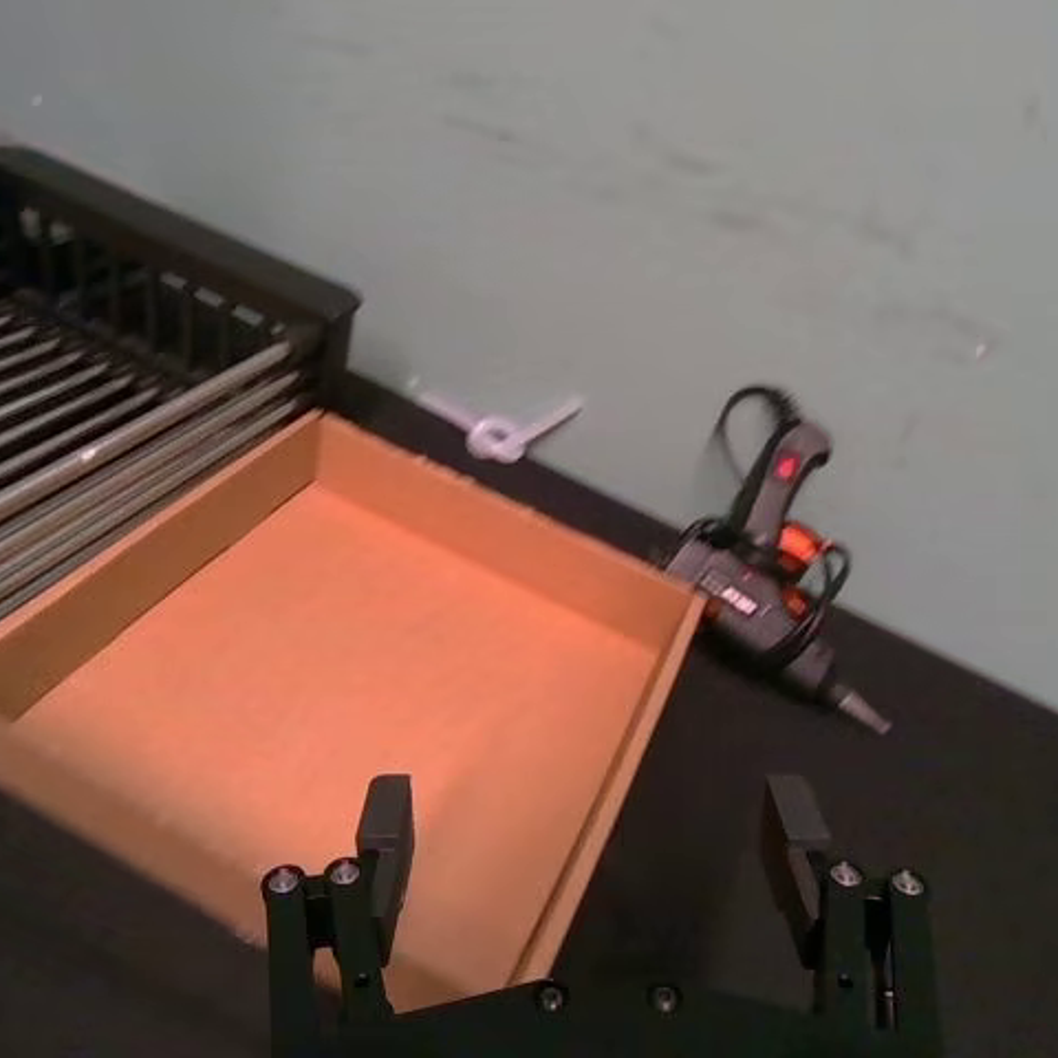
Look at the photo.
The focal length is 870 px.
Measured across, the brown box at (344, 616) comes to 198 mm.
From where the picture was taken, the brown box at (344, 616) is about 363 mm away.
